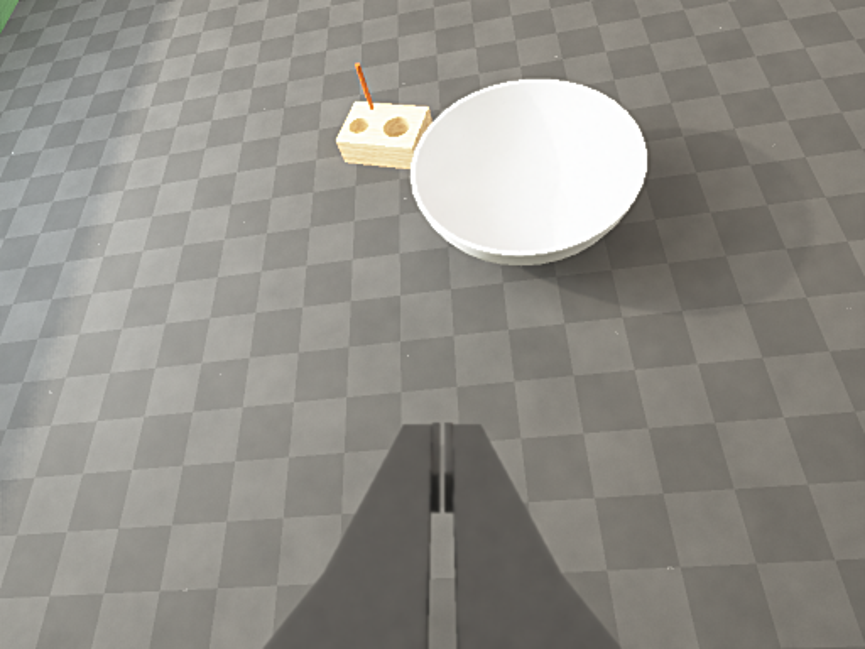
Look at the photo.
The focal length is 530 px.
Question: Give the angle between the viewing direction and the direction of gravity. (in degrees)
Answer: 29 degrees

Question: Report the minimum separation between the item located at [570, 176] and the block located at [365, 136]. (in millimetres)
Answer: 33 millimetres

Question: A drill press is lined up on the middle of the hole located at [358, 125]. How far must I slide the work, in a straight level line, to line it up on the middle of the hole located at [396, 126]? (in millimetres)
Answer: 37 millimetres

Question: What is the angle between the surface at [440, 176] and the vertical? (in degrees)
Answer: 34 degrees

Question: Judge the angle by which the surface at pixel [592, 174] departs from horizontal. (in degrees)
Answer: 41 degrees

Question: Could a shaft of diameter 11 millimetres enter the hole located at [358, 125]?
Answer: Yep

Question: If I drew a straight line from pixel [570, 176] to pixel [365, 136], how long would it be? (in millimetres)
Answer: 187 millimetres

